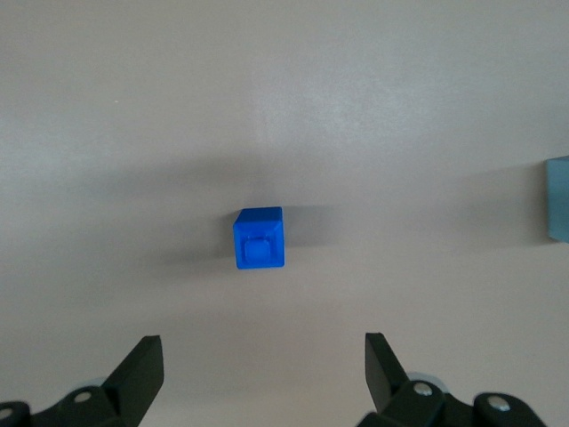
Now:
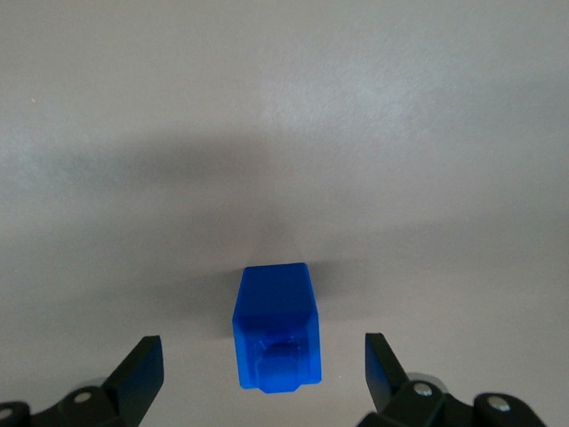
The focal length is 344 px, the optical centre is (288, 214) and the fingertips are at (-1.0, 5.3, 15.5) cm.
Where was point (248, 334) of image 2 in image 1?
[242, 231]
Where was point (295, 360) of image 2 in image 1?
[268, 244]
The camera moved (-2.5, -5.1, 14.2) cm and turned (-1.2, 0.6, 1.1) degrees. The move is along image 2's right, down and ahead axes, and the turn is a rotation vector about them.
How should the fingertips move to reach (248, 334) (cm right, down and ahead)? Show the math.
Match in image 1: (242, 231)
Lens distortion: small
Without the rotation = (242, 231) rotated by (1.2, -0.6, -1.1) degrees = (239, 225)
Parallax in y = 225 - 334 = -109 px
Pixels from centre = 225 - 214 = 11 px
Depth = (focal length * move down - pixels from centre * move ahead) / parallax = (344 * (-5.1) - 11 * 14.2) / (-109) = (-1754.4 - 156.2) / (-109) = -1910.6 / (-109) = 17.5 cm
Right of the camera = (x - centre x) * depth / focal length = (248 - 288) * 17.5 / 344 = -2.0 cm
Down from the camera = (y - centre y) * depth / focal length = (334 - 214) * 17.5 / 344 = 6.1 cm
Offset = (right, down, depth) - fingertips = (-2.0, 6.1, 17.5) - (-1.0, 5.3, 15.5) = (-1.0, 0.8, 2.0) cm
Between the fingers? no
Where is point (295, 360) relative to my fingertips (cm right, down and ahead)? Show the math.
Match in image 1: (268, 244)
Lens distortion: small
Without the rotation = (268, 244) rotated by (1.2, -0.6, -1.1) degrees = (265, 237)
Parallax in y = 237 - 360 = -123 px
Pixels from centre = 237 - 214 = 23 px
Depth = (focal length * move down - pixels from centre * move ahead) / parallax = (344 * (-5.1) - 23 * 14.2) / (-123) = (-1754.4 - 326.6) / (-123) = -2081 / (-123) = 16.9 cm
Right of the camera = (x - centre x) * depth / focal length = (295 - 288) * 16.9 / 344 = 0.3 cm
Down from the camera = (y - centre y) * depth / focal length = (360 - 214) * 16.9 / 344 = 7.2 cm
Offset = (right, down, depth) - fingertips = (0.3, 7.2, 16.9) - (-1.0, 5.3, 15.5) = (1.3, 1.9, 1.4) cm
Between the fingers? no
